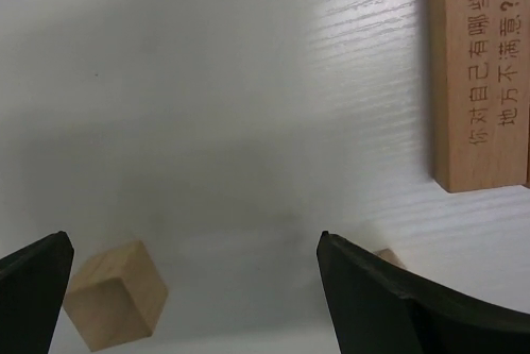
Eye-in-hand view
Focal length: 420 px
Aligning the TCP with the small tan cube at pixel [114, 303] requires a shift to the left.
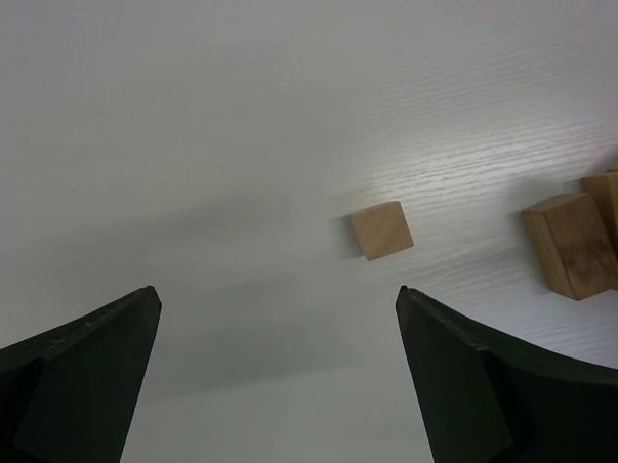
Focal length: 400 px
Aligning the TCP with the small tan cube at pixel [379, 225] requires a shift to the right.
